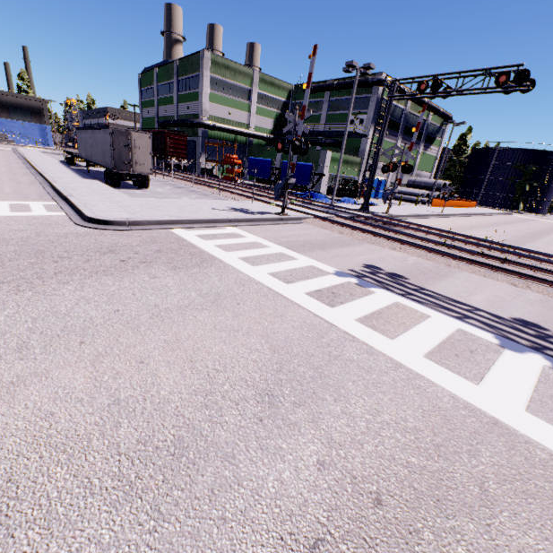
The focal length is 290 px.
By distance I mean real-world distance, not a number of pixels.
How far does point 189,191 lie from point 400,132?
36005mm

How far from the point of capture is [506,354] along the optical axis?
5.32 meters

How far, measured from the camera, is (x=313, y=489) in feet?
8.52

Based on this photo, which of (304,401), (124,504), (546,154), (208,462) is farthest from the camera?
(546,154)

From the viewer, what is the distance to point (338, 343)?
493 centimetres

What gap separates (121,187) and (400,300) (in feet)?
71.4

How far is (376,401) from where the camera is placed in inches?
147

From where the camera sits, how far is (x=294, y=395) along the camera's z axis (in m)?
3.66

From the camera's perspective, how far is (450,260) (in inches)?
449

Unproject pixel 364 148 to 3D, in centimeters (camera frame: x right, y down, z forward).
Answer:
(1198, -1746, 3952)

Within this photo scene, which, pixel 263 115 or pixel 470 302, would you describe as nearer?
pixel 470 302

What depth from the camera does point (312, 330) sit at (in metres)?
5.24

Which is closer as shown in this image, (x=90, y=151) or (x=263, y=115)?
(x=90, y=151)

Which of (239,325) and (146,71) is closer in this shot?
(239,325)

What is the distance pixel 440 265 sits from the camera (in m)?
10.9

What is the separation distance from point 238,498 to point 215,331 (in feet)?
8.73

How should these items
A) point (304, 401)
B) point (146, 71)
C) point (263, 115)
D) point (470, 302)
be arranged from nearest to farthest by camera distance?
point (304, 401) → point (470, 302) → point (263, 115) → point (146, 71)

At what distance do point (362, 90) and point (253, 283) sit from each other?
139 feet

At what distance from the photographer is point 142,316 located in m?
4.94

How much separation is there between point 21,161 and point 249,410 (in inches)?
1497

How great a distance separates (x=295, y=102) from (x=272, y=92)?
426 centimetres

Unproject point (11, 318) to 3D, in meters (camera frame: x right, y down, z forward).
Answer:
(-4.12, 0.66, 4.41)

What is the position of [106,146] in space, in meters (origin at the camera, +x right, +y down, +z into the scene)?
(-12.05, -9.17, 20.33)
